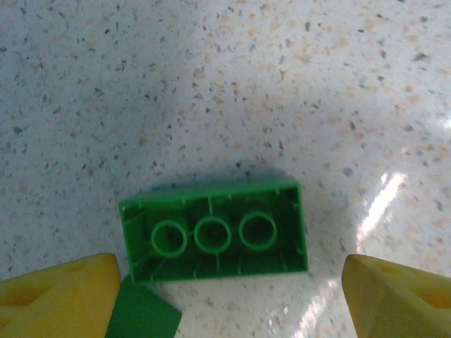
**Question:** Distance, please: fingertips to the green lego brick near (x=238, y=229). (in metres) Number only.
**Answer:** 0.014

